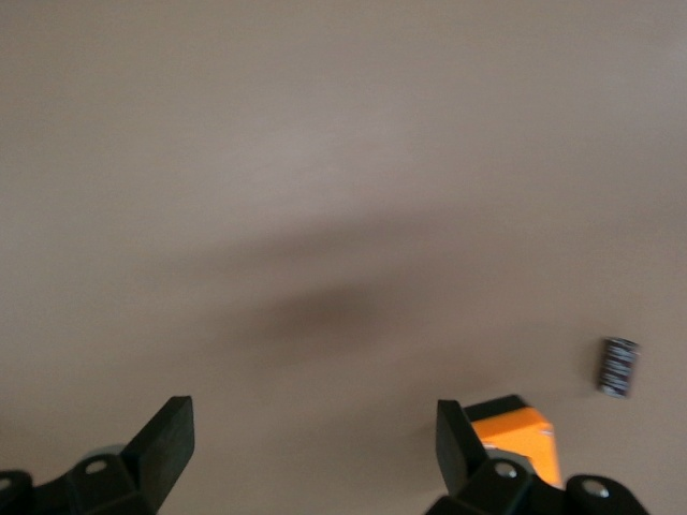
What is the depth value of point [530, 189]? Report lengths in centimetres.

43.5

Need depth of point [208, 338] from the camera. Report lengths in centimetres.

43.5

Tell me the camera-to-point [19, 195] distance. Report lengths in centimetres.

39.7

